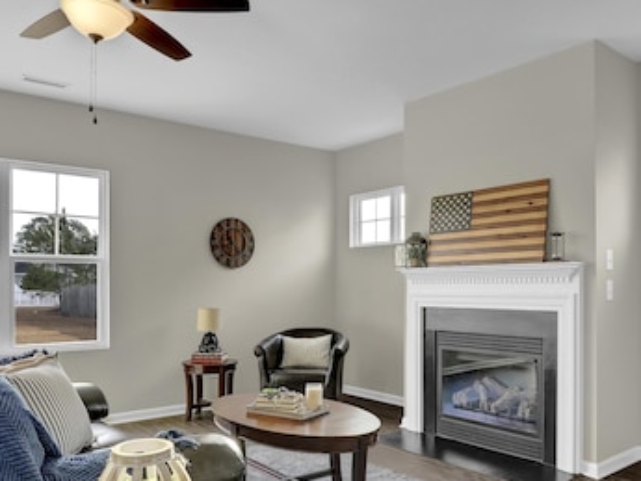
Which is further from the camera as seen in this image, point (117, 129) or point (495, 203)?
point (117, 129)

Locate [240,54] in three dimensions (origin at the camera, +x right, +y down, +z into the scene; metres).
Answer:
(-0.54, -1.24, 3.95)

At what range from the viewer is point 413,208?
15.9 feet

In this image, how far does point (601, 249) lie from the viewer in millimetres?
3676

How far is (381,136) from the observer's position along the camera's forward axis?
239 inches

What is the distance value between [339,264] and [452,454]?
9.79 ft

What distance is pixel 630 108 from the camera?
13.2 ft

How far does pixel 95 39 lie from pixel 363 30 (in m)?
1.66

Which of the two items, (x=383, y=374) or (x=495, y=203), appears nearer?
(x=495, y=203)

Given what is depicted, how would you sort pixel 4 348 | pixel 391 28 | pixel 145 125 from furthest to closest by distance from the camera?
pixel 145 125 → pixel 4 348 → pixel 391 28

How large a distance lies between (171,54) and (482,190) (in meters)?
2.45

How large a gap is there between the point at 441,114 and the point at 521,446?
2.62 m

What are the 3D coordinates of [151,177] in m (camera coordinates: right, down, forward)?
(-1.56, -0.57, 5.30)

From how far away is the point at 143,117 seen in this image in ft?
17.4

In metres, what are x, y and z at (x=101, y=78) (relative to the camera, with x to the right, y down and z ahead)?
(-1.65, -1.20, 4.36)

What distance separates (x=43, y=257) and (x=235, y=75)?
86.6 inches

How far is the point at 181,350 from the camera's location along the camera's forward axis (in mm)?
5337

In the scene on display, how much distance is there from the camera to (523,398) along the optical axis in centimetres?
397

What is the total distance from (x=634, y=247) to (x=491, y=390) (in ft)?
4.67

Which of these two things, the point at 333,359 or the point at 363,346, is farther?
the point at 363,346

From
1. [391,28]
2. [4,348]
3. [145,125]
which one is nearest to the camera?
[391,28]

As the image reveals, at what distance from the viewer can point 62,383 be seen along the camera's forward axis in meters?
2.51

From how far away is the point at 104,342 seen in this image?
16.1 feet
